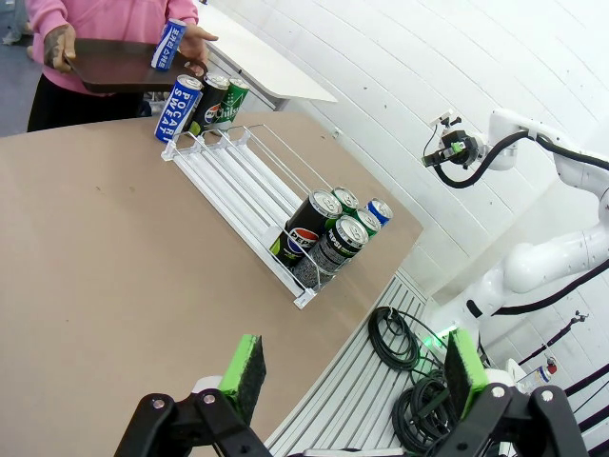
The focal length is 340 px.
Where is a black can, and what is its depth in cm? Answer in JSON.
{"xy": [318, 213], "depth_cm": 49.7}
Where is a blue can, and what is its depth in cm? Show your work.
Position in the image: (377, 207)
Edges: (372, 200), (388, 220)
Size in pixels = sqrt((388 - 372)^2 + (220 - 200)^2) = 26 px
Actual size ≈ 4.8 cm
Distance from the camera = focal length * actual size / size in pixels = 340 * 4.8 / 26 = 62.8 cm
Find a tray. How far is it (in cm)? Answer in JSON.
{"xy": [110, 67], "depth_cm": 62.6}
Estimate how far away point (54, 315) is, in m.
0.309
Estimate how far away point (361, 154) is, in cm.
207.3
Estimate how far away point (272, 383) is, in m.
0.426
